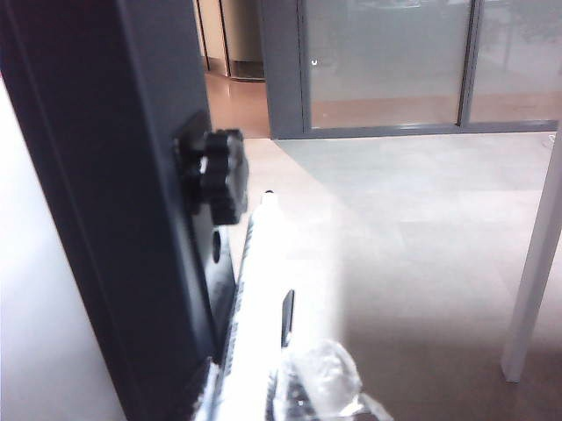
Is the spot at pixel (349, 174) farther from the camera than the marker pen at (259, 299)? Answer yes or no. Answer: Yes.
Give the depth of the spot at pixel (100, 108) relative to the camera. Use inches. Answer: 2.9 in.
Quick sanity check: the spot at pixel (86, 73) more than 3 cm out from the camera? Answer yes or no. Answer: Yes.
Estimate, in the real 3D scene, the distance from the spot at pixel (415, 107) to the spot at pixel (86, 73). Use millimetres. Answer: 2955 mm.
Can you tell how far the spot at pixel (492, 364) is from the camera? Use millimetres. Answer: 1123 mm.
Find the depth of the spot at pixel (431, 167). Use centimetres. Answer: 236.2 cm.
